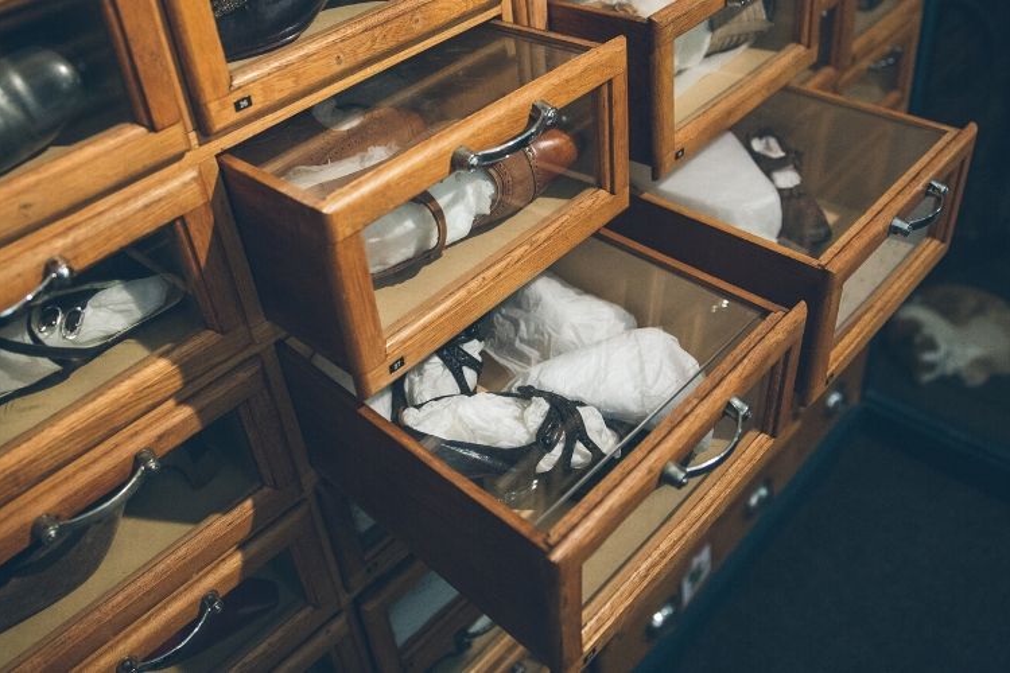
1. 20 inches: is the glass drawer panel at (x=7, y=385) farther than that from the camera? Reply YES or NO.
YES
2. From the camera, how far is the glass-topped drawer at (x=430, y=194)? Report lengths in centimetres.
103.7
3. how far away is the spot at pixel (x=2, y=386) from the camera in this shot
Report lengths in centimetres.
95.0
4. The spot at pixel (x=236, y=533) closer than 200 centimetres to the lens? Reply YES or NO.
YES
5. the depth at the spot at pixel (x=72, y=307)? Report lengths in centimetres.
98.2
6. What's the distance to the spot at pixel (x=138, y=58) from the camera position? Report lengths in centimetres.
84.8
